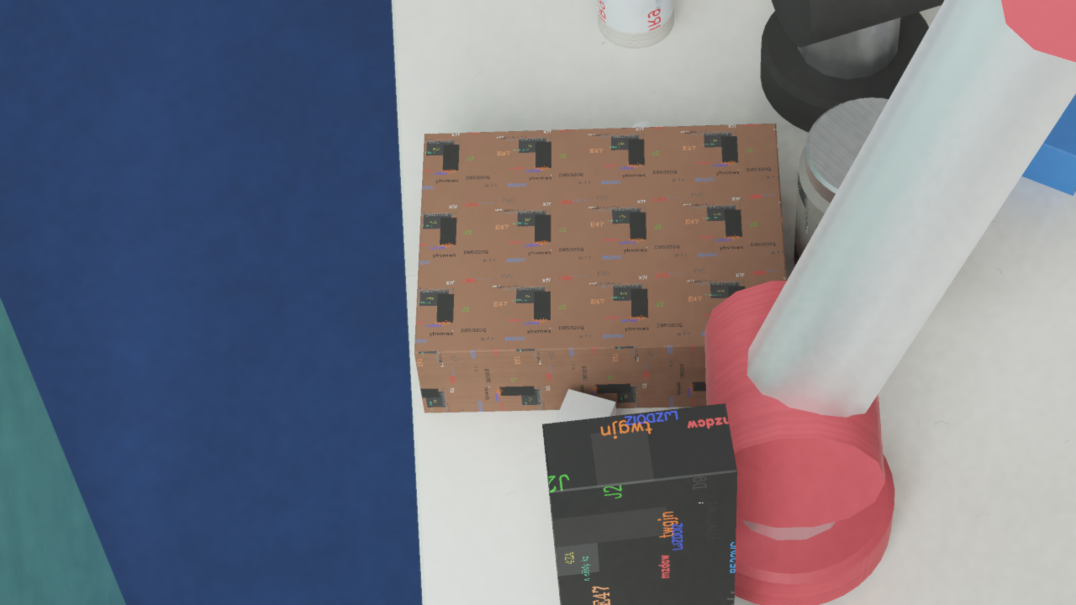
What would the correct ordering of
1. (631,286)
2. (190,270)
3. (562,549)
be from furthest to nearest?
(190,270), (631,286), (562,549)

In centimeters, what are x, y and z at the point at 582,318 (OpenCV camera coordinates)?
(2.5, 0.9, 132.4)

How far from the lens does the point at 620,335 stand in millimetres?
1316

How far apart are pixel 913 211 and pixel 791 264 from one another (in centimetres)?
37.8

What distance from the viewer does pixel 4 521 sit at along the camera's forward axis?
5.992ft

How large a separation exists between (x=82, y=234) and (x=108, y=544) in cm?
40.9

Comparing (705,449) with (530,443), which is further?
(530,443)

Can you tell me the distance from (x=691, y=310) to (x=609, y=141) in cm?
13.1

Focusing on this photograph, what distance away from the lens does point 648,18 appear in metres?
1.500

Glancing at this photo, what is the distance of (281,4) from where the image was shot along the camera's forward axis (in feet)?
9.356

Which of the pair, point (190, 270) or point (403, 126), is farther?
point (190, 270)

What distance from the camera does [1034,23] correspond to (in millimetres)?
913

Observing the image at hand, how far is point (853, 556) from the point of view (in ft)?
4.128

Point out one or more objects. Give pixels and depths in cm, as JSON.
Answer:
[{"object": "box", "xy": [587, 260], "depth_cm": 134.7}]

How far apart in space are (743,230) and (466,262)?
159mm

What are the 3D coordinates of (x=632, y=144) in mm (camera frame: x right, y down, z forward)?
(56, -93, 1395)

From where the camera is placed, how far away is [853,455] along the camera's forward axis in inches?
46.00

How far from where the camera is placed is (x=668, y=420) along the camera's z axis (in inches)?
44.01
